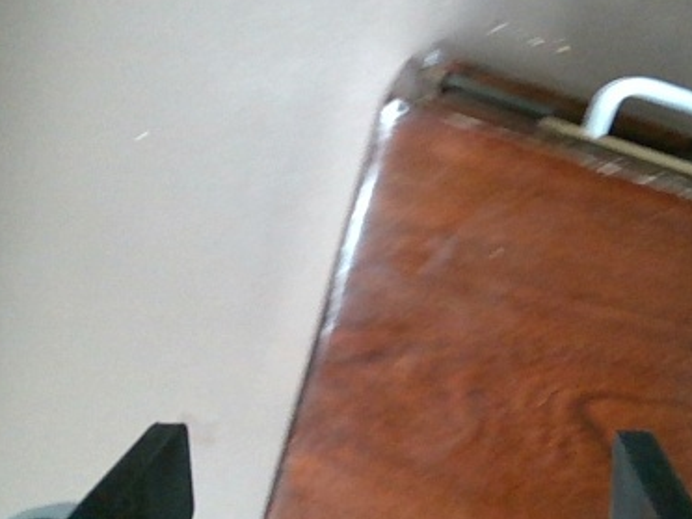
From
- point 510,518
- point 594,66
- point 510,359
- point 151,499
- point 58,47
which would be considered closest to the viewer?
point 151,499

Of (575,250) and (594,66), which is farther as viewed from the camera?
(594,66)

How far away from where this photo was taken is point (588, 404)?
0.992 feet

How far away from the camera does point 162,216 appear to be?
0.521 meters

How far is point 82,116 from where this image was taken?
0.504 meters

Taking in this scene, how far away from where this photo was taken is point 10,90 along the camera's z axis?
1.658 ft

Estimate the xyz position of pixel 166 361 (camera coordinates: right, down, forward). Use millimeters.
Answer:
(-134, 77, 559)

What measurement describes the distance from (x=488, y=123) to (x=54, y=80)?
343mm

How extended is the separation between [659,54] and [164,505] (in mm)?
423

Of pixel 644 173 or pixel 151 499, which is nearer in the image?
pixel 151 499

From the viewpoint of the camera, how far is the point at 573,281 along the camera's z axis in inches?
11.25

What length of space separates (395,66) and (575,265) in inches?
9.14

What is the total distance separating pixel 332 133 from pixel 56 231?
214 millimetres

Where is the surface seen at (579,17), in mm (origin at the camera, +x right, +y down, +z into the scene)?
(149, -154, 442)

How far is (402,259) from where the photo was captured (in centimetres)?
29.2

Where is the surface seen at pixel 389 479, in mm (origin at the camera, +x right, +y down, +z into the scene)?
(20, 98, 326)

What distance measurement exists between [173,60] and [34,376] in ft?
0.892

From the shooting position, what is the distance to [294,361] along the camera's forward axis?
54.6 cm

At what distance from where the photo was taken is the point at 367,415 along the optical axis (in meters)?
0.316

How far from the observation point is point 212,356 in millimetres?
553

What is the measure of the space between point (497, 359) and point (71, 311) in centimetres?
36.8

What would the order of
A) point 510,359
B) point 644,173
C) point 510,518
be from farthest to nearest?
1. point 510,518
2. point 510,359
3. point 644,173

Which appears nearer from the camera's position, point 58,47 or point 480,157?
point 480,157
